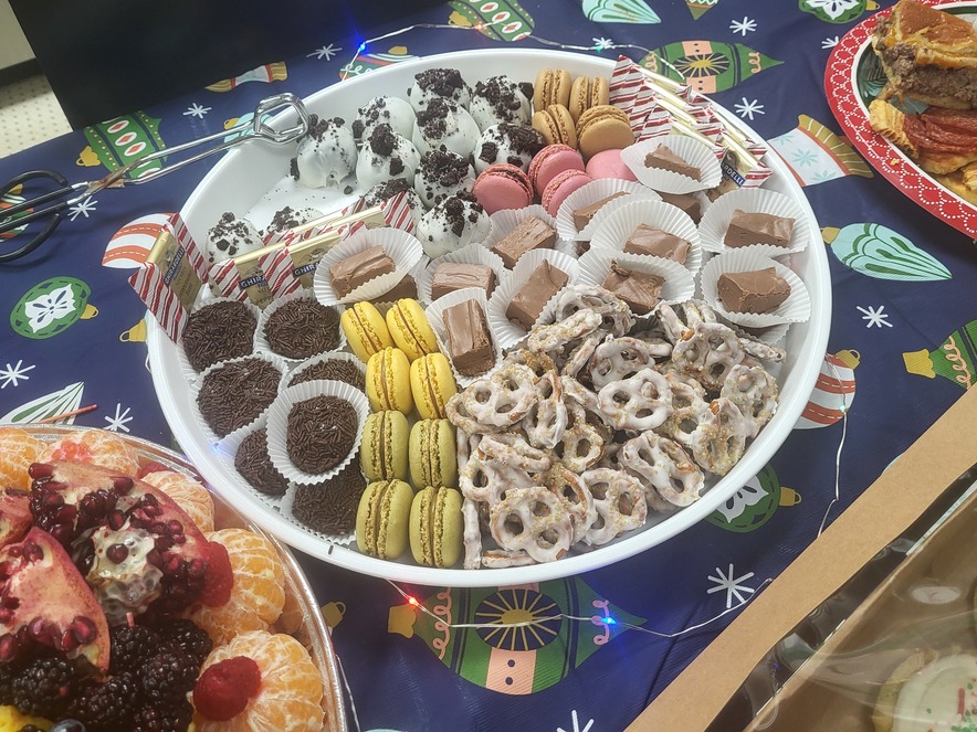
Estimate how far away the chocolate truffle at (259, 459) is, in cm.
50.0
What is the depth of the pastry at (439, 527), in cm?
46.6
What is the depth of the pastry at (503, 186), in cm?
57.8
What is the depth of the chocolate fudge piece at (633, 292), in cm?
53.1
